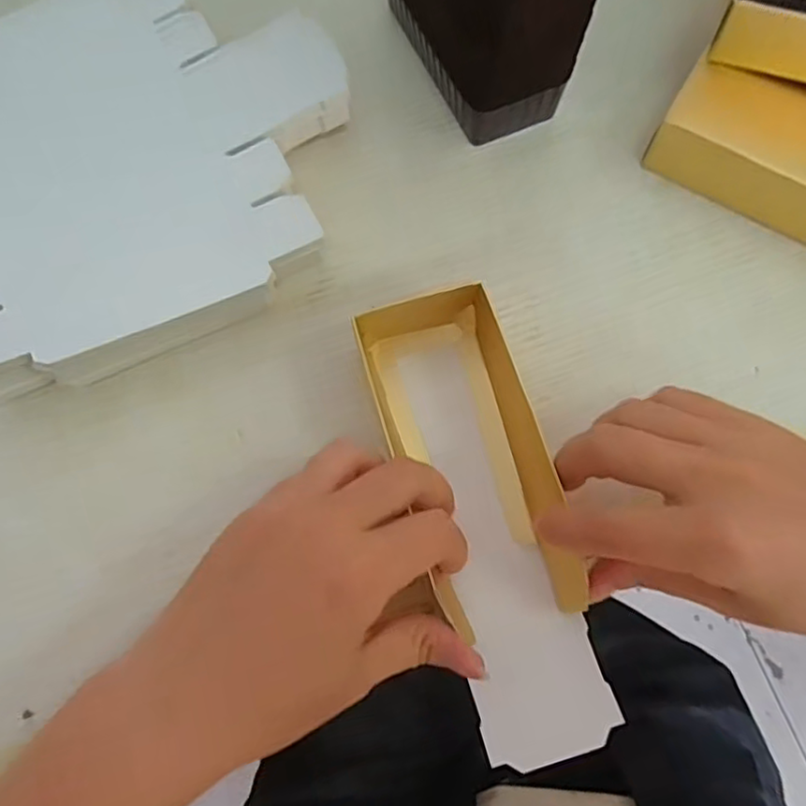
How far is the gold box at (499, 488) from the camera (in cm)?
25.8
